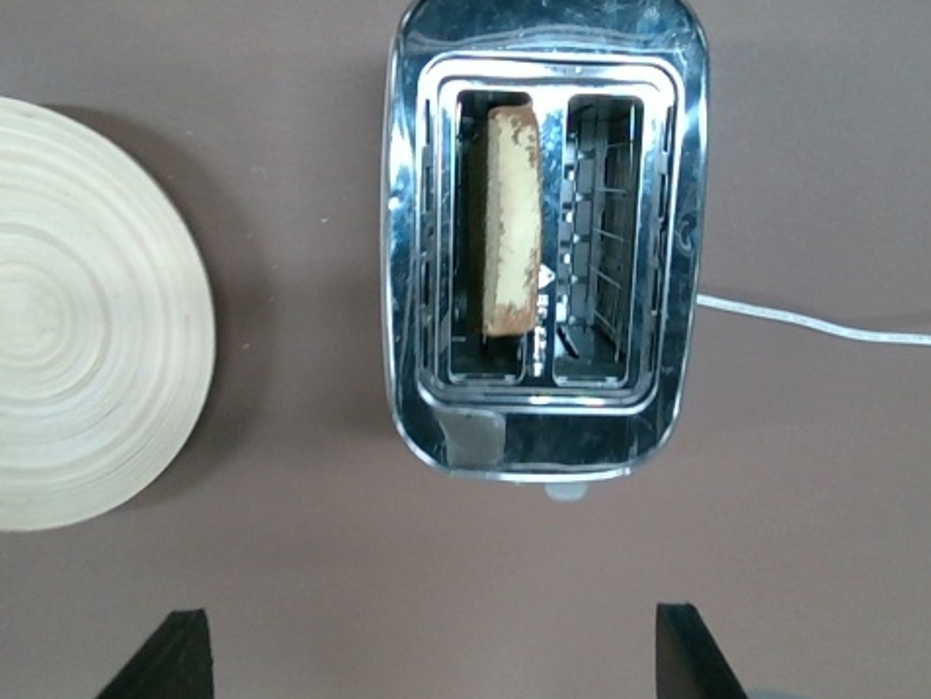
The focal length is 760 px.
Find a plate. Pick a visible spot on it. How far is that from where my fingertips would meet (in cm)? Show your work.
Where the fingertips would meet: at (434, 619), depth ≈ 16.4 cm
Plate: at (36, 321), depth ≈ 53.4 cm
Ahead = object depth − fingertip depth = 53.4 − 16.4 = 37.0 cm
Right of the fingertips ≈ -30.8 cm
Down from the fingertips ≈ -7.7 cm
Straight-line distance = √(ahead² + right² + down²) = √(37.0² + (-30.8)² + (-7.7)²) = 48.8 cm
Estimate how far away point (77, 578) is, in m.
0.59
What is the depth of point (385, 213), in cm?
36.0
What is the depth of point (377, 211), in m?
0.53
